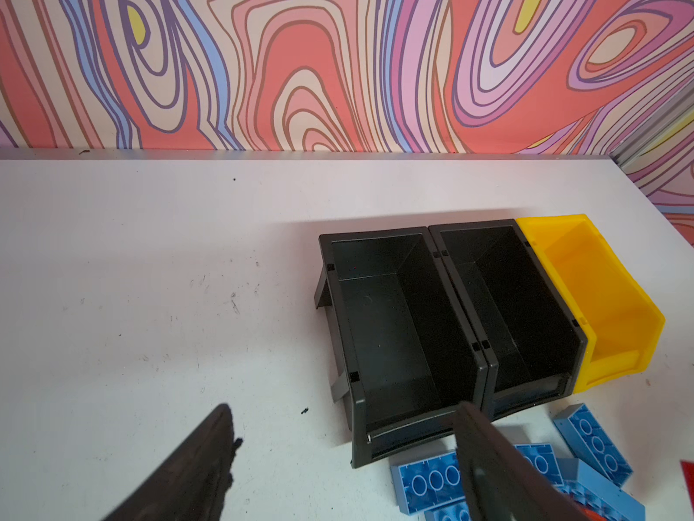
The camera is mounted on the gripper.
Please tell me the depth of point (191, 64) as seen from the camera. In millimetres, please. Looks like 345 millimetres.
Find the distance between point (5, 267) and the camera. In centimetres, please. Close to 27.9 centimetres.
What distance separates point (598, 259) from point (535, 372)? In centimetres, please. Around 16.0 centimetres, point to point.
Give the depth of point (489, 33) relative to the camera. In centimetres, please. Maybe 40.5 centimetres.
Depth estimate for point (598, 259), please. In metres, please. About 0.366 metres from the camera.
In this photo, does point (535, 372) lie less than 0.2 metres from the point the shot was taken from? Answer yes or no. no
